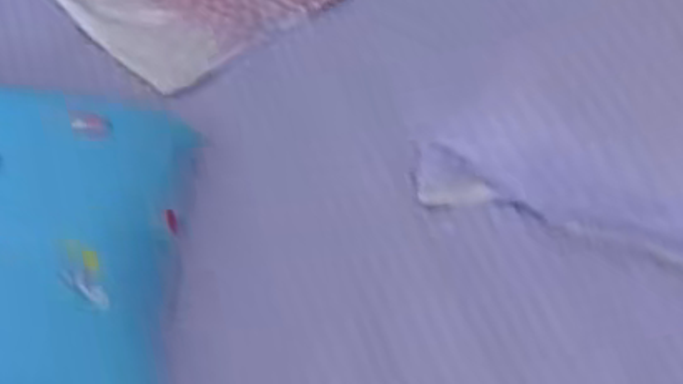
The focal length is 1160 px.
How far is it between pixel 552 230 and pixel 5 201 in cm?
55.9

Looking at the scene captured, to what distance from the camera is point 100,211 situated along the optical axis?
110.5 cm

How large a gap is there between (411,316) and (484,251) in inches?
4.09

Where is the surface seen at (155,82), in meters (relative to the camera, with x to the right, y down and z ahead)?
(-0.232, -0.137, 1.437)

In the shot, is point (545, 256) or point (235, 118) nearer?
point (545, 256)

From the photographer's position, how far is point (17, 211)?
1.114 meters

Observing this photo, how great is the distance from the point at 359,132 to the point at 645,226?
0.327 metres

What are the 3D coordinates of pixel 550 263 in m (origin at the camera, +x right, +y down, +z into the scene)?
(0.215, 0.073, 1.205)

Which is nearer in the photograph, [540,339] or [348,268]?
[540,339]

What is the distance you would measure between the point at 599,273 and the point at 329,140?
34.7cm

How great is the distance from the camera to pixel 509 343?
1192 mm

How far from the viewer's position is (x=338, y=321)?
1.272 meters

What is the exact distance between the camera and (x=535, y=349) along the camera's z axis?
1185mm

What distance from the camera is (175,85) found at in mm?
1432

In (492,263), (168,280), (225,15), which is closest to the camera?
(168,280)

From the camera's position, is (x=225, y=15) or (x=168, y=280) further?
(x=225, y=15)

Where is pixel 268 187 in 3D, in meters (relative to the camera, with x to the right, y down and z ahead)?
(-0.087, -0.006, 1.385)

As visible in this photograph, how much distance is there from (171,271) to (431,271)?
0.293m

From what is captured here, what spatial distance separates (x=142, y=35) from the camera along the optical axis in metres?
1.480

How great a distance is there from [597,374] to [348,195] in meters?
0.345

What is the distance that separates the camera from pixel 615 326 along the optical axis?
1.157 m

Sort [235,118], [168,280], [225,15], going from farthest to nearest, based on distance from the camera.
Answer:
[225,15] → [235,118] → [168,280]

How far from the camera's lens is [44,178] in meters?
1.141
